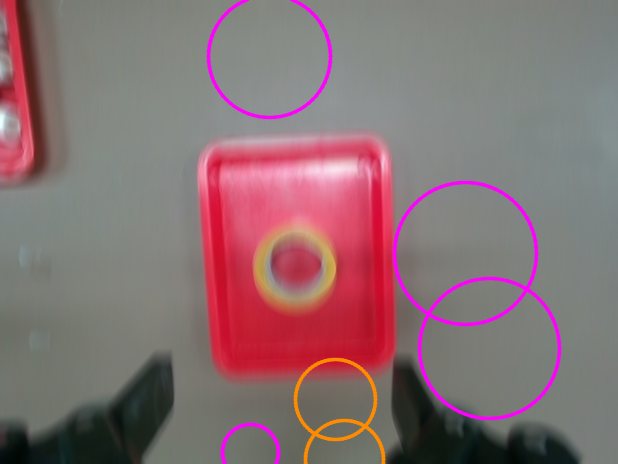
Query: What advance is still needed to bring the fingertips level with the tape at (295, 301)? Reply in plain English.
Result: The forward distance from the fingertips along the gripper's pointing direction to the tape at (295, 301) is 13.3 inches.
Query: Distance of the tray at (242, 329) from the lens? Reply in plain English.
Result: In camera coordinates, the tray at (242, 329) has a depth of 22.2 inches.
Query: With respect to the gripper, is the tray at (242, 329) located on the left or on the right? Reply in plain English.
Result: To bring the tool in line with the tray at (242, 329), nudge it left.
